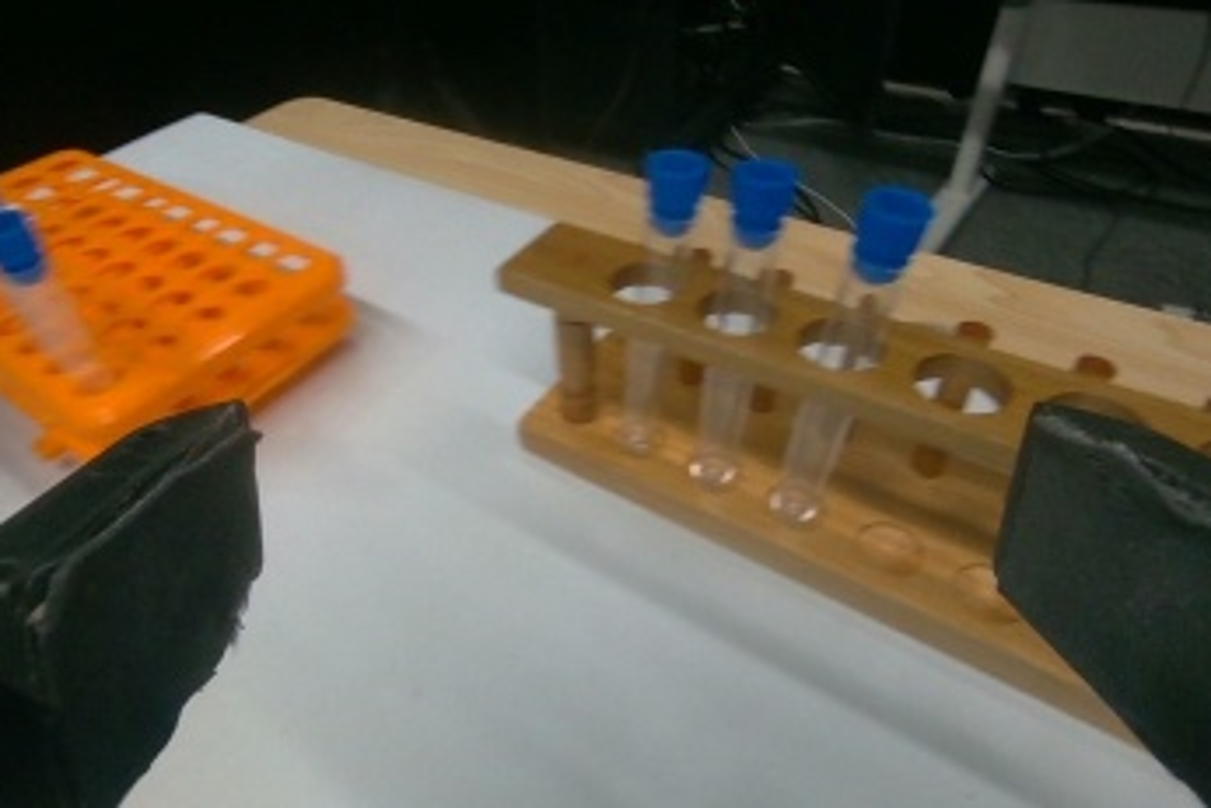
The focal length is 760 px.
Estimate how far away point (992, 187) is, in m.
1.594
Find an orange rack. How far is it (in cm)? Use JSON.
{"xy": [208, 295], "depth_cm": 31.4}
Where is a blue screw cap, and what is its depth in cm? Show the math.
Location: (677, 169)
Edges: (677, 152), (677, 232)
Size in the image = 232 - 152 = 80 px
True size ~ 2.1 cm
Depth = focal length * true size / size in the image = 760 * 2.1 / 80 = 19.9 cm
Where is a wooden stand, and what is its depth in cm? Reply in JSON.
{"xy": [897, 550], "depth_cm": 23.5}
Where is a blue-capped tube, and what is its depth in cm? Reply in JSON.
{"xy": [897, 208], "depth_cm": 17.8}
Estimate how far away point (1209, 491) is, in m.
0.065
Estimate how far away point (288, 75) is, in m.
1.421
